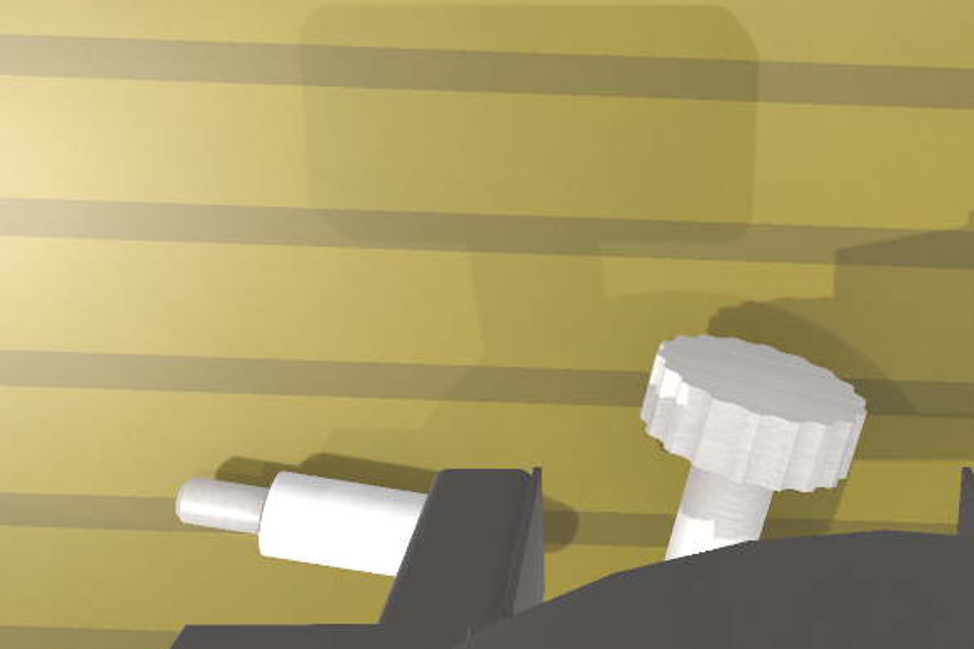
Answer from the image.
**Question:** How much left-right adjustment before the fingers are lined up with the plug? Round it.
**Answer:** Left 5 centimetres

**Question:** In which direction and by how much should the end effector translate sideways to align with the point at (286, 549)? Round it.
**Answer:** Left 5 centimetres

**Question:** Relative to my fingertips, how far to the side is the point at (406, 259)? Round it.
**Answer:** Left 4 centimetres

